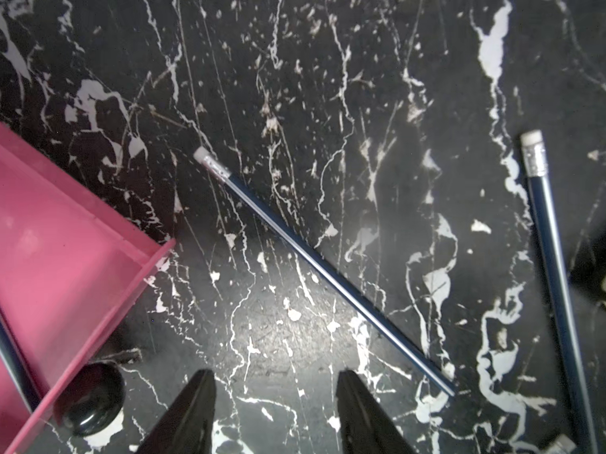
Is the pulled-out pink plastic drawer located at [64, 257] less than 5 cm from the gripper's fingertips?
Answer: Nope
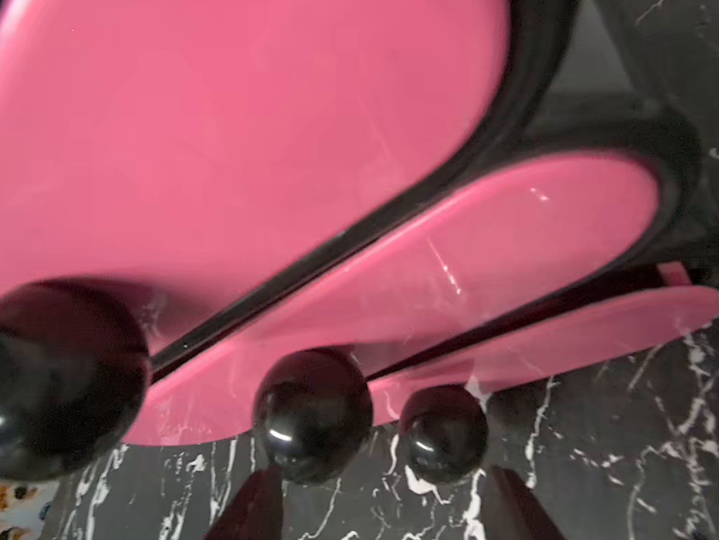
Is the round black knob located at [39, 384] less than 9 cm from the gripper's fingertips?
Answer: Yep
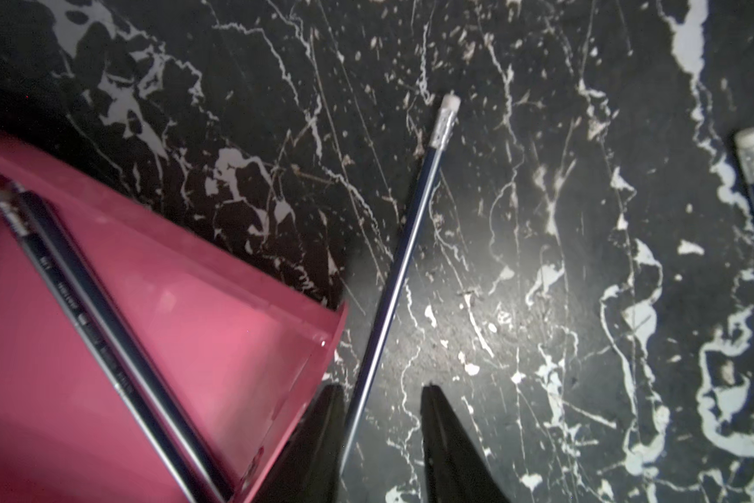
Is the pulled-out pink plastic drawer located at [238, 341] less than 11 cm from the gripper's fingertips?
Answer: Yep
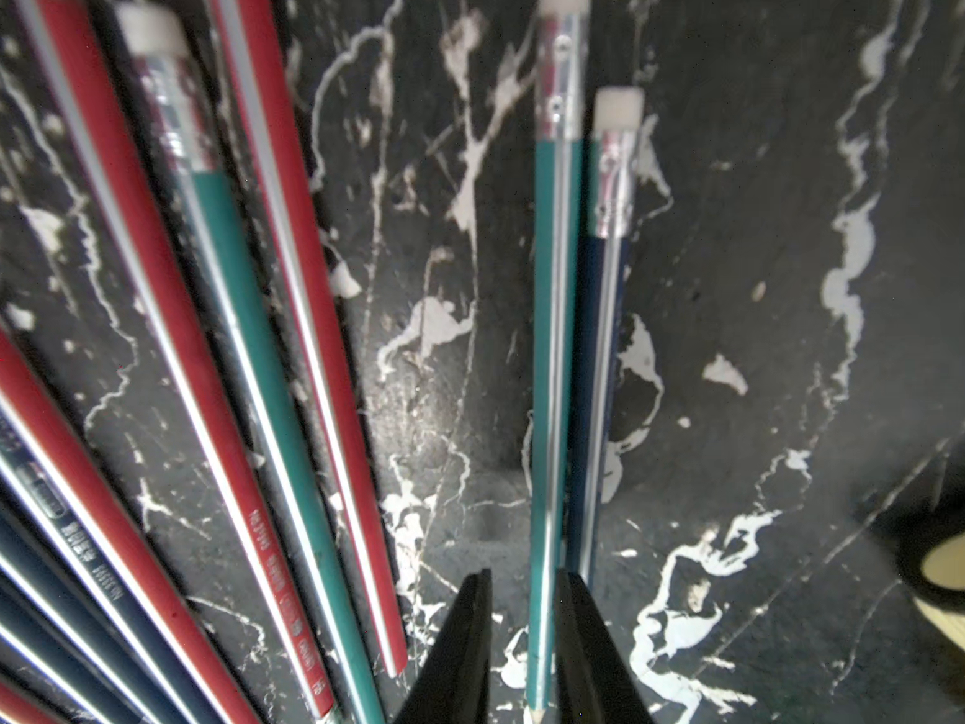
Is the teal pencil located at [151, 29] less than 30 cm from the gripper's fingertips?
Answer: Yep
